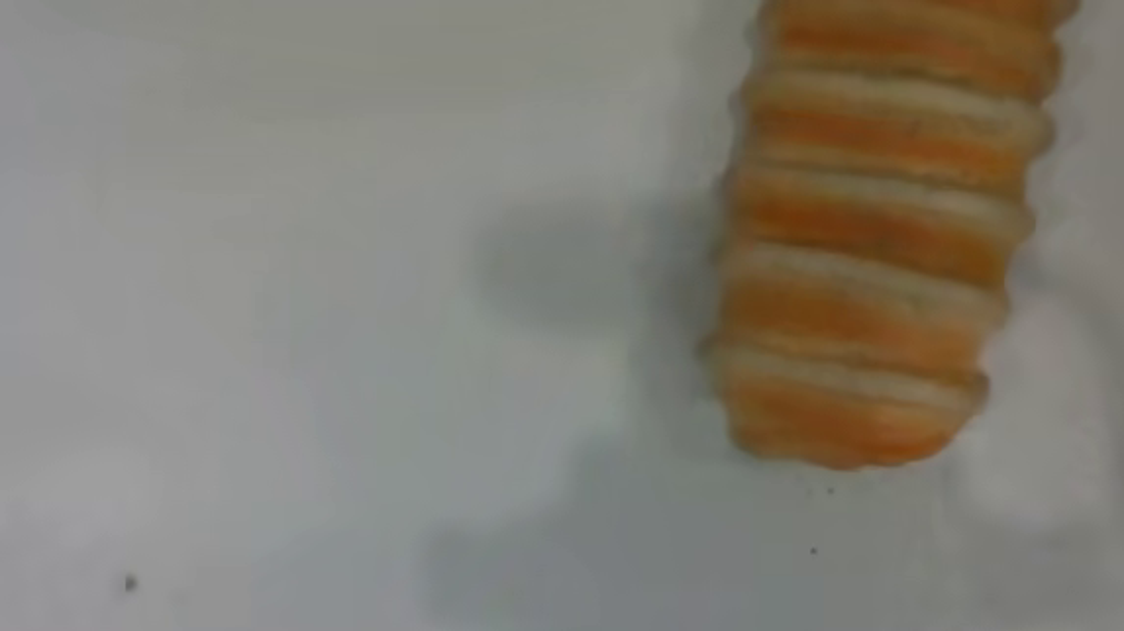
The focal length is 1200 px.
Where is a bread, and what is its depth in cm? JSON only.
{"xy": [899, 126], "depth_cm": 24.6}
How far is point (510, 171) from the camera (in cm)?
28.8
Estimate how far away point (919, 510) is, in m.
0.290
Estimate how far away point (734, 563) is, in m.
0.293
